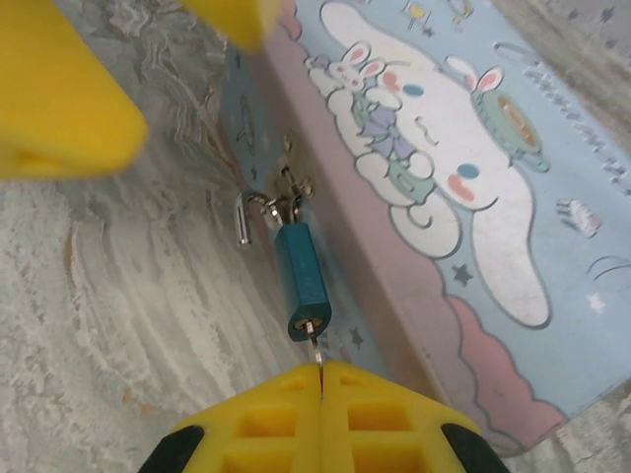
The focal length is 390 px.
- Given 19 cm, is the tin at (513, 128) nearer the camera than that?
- Yes
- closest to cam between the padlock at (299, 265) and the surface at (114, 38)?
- It's the padlock at (299, 265).
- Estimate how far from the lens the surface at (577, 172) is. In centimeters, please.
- Estimated at 11.8 cm.
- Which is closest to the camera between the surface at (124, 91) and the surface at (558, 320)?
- That's the surface at (558, 320).
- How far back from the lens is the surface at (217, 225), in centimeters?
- The surface at (217, 225) sits about 16.5 cm away.
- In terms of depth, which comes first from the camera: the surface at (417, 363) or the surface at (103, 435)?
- That's the surface at (417, 363).
